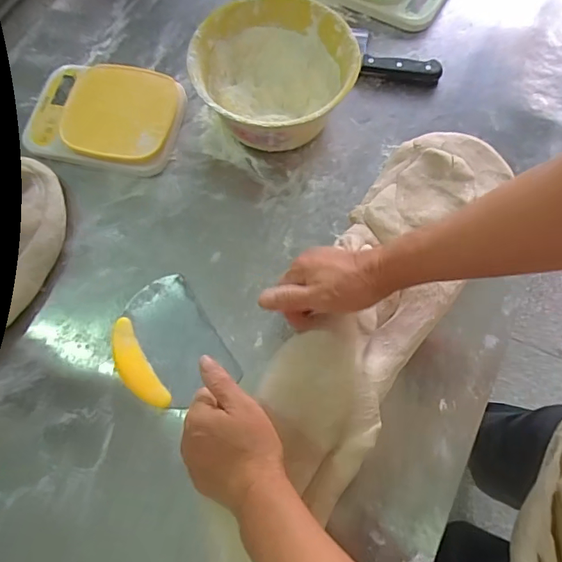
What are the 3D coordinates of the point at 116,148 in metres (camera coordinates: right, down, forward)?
(-0.214, -0.172, 0.609)

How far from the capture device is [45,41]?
71.5cm

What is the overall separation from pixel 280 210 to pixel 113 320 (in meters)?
0.242

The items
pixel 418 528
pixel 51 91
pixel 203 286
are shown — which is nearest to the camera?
pixel 418 528

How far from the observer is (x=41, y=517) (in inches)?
18.78

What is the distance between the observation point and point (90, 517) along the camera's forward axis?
0.485m

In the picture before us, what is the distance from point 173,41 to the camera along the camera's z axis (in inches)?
27.51

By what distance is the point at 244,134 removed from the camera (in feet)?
1.975

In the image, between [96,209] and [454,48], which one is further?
[454,48]

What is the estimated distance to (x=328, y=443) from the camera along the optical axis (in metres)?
0.458

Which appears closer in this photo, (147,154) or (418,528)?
(418,528)

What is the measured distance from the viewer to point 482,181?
566 millimetres

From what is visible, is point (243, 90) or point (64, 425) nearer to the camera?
point (64, 425)

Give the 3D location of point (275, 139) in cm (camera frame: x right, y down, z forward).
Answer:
(-0.7, -17.6, 58.3)

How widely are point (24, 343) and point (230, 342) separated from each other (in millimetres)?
240

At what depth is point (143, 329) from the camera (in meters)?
0.542

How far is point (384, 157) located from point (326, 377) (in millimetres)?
315

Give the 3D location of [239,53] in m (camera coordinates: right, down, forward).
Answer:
(-0.056, -0.304, 0.626)

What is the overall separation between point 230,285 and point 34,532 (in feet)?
1.062

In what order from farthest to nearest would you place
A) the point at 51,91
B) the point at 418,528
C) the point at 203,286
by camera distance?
the point at 51,91, the point at 203,286, the point at 418,528

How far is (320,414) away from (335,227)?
0.768 ft

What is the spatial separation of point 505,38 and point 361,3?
0.218 m

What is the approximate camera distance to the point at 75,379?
53.3 centimetres
